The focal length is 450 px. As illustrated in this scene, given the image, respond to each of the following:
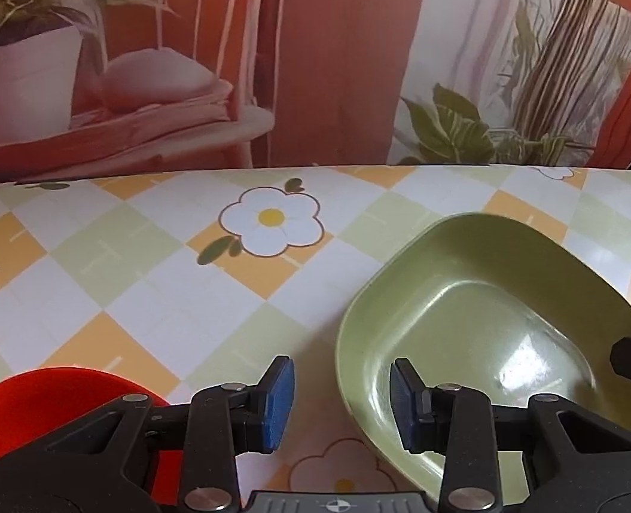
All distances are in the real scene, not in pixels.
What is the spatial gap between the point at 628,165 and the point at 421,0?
0.414m

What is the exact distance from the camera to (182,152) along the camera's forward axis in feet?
1.183

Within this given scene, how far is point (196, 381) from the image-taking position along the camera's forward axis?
185 mm

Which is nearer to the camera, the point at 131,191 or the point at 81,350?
the point at 81,350

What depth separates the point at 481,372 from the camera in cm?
18.5

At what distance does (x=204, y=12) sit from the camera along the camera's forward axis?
278 mm

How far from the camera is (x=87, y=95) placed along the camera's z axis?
29.5cm

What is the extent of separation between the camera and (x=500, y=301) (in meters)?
0.214

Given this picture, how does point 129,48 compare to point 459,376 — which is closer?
point 459,376

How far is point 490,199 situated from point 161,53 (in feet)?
0.846

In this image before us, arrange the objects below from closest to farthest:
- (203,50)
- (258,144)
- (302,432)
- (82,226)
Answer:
1. (302,432)
2. (82,226)
3. (203,50)
4. (258,144)

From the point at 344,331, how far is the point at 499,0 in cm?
32.7

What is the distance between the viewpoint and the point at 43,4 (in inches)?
8.87

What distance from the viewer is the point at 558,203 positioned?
0.931ft

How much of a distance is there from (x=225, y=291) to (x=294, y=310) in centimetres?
3.5

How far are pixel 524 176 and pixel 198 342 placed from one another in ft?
0.832

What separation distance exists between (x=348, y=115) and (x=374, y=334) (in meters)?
0.259

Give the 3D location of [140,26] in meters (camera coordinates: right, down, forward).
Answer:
(-0.126, -0.163, 0.271)

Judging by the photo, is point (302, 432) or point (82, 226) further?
point (82, 226)

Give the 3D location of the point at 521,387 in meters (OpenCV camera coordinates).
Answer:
(0.092, 0.059, 0.181)

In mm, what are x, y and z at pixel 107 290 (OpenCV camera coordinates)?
(-105, 17, 208)

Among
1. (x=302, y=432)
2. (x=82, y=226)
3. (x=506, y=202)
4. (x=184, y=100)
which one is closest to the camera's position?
(x=302, y=432)

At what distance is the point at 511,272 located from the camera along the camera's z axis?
0.216 metres
